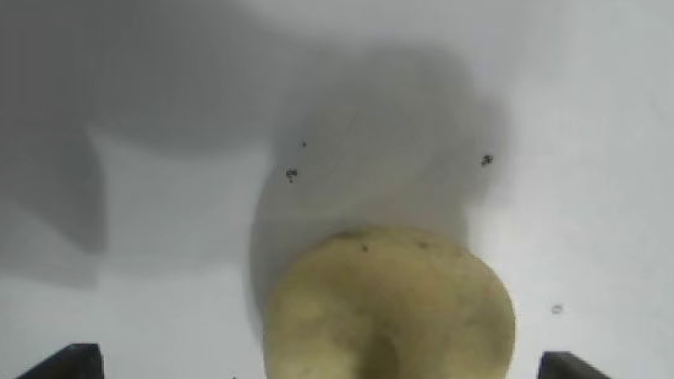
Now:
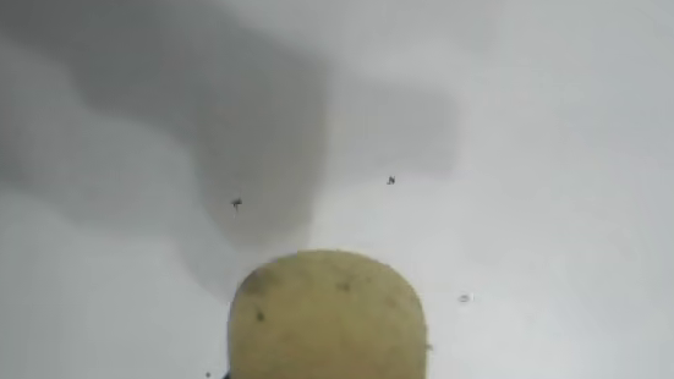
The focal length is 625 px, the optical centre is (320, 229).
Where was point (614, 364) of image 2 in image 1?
out of view
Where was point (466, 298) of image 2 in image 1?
[559, 309]
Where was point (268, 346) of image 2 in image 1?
moved
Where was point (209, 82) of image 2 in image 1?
[264, 5]
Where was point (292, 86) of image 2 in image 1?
[375, 20]
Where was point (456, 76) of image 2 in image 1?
[590, 26]
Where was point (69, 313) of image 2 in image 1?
[53, 296]
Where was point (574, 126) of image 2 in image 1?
out of view
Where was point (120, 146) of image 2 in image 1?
[136, 82]
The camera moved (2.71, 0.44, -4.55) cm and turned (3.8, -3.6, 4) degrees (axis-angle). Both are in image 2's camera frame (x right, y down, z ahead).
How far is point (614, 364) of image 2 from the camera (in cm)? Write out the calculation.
Match in image 1: out of view, so can't triangulate
Depth by eye ~ 20.8 cm
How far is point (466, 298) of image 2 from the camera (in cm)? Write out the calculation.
Match in image 1: (559, 309)
Lens distortion: small
Corrected for the turn = (559, 309) rotated by (-3.8, 3.6, -4) degrees = (615, 335)
Parallax in x = 615 - 466 = 149 px
Pixels from centre = 615 - 320 = 295 px
Depth = (focal length * move right - pixels from centre * move ahead) / parallax = (625 * 2.71 - 295 * (-4.55)) / 149 = (1693.75 - (-1342.25)) / 149 = 3036 / 149 = 20.4 cm
